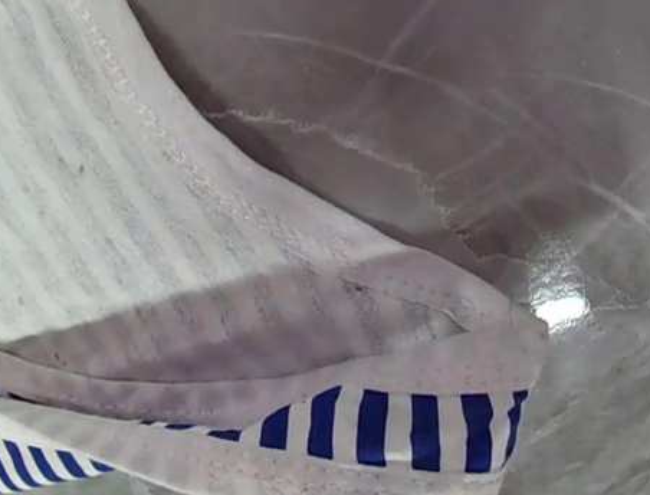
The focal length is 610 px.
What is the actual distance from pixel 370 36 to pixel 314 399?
78 mm

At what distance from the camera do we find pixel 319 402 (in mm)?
132

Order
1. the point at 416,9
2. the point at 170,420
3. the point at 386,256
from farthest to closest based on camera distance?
the point at 170,420 > the point at 386,256 > the point at 416,9

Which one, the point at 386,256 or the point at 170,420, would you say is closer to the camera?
the point at 386,256

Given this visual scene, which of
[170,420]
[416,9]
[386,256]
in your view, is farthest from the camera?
[170,420]

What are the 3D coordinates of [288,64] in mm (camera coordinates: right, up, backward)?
(-7, 33, -106)

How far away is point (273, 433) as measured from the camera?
0.133 metres

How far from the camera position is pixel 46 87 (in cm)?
11.1

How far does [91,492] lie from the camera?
16.2 cm

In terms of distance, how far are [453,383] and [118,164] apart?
0.084 m

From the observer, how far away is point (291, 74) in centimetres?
10.6

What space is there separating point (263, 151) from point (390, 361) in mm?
52

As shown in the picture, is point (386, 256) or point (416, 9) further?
point (386, 256)

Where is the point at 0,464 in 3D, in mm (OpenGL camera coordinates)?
(-102, -68, -158)

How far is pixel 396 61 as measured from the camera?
104 mm

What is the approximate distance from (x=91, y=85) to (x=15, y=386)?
0.288 feet

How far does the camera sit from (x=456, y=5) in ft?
0.322

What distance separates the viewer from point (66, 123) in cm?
11.4

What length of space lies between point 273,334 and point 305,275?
1.6 cm

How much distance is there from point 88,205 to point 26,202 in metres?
0.017

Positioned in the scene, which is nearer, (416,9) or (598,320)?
(416,9)

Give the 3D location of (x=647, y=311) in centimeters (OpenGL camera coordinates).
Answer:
(7.1, -1.5, -12.1)

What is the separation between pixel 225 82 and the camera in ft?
0.354
